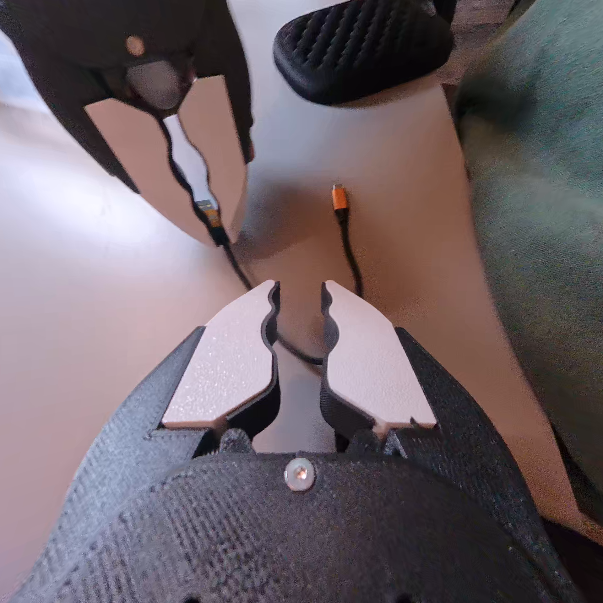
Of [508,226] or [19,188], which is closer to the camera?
[508,226]

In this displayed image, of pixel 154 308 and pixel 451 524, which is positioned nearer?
pixel 451 524

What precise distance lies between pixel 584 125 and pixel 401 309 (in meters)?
0.138

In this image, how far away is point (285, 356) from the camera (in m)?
0.174

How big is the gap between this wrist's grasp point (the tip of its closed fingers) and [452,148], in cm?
21.2

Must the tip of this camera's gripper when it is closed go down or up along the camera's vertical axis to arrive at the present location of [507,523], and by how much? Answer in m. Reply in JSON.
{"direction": "down", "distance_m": 0.050}

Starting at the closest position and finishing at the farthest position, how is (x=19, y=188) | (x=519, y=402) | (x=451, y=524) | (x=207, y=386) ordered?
(x=451, y=524) → (x=207, y=386) → (x=519, y=402) → (x=19, y=188)

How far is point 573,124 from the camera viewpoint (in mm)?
143

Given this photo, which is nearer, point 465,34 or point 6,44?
point 6,44

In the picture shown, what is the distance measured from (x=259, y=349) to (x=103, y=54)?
0.139m

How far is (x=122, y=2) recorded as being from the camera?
9.9 centimetres

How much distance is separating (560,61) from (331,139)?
0.508 ft

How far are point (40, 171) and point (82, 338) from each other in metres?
0.177

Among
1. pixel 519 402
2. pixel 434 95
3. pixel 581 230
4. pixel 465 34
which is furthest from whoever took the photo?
pixel 465 34

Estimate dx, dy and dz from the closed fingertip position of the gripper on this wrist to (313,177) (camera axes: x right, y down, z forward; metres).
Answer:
(0.011, -0.101, 0.081)

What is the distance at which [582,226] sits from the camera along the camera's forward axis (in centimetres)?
13.0

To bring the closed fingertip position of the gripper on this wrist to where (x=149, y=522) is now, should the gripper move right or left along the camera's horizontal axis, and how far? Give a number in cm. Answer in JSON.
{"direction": "left", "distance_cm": 2.6}

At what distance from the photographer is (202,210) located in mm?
181

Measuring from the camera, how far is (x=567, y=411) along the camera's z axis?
139mm

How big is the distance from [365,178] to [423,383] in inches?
7.97

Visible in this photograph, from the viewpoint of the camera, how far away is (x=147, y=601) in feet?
0.118

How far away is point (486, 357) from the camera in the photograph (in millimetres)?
171

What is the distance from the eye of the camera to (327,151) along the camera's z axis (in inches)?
9.29

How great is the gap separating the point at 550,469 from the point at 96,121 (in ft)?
1.003

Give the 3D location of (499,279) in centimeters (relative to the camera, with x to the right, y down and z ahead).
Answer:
(13.6, -1.5, 17.4)

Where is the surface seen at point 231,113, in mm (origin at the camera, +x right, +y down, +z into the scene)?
(-37, -99, 133)

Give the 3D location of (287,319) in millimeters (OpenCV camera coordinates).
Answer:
(-10, 13, 183)
